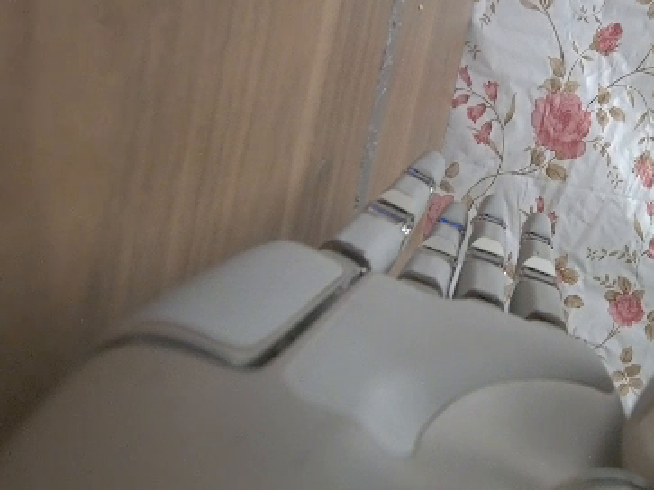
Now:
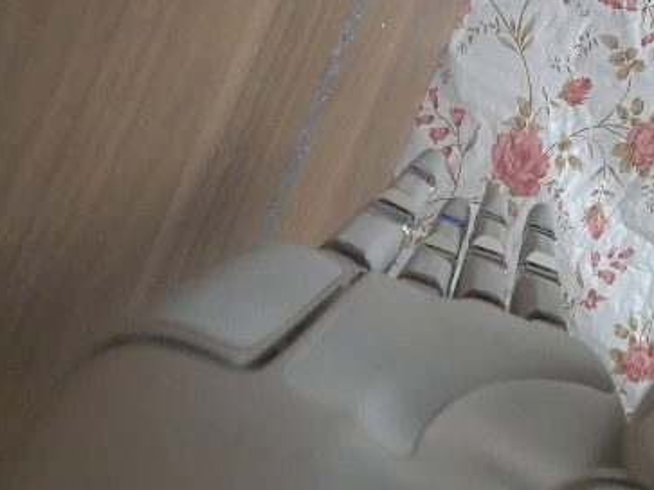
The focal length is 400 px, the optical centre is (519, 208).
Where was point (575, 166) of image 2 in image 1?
[617, 117]
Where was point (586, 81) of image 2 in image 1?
[616, 27]
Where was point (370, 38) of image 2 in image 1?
[412, 22]
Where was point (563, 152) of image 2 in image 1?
[602, 105]
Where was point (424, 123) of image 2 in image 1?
[460, 104]
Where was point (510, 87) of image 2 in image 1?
[540, 49]
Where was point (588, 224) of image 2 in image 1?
[638, 174]
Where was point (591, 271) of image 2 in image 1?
[649, 220]
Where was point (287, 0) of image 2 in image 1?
out of view
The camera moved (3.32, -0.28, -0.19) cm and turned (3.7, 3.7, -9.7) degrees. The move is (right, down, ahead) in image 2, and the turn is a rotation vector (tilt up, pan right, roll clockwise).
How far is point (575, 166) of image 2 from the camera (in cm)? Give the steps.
Match in image 1: (617, 117)
Lens distortion: small, but non-square pixels can throw off triangulation
Depth ≈ 54.1 cm
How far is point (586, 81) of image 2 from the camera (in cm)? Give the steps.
Match in image 1: (616, 27)
Lens distortion: small, but non-square pixels can throw off triangulation
Depth ≈ 53.8 cm
